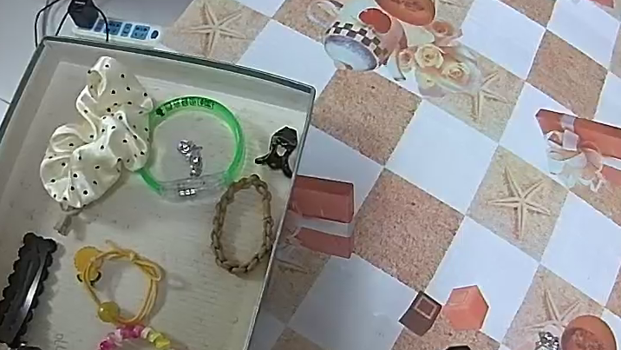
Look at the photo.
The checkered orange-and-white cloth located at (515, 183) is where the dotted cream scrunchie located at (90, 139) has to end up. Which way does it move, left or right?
right

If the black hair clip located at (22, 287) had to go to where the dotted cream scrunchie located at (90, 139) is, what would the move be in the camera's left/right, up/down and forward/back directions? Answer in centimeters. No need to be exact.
right 5, up 10, forward 1

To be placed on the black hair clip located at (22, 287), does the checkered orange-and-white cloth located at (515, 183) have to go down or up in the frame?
down

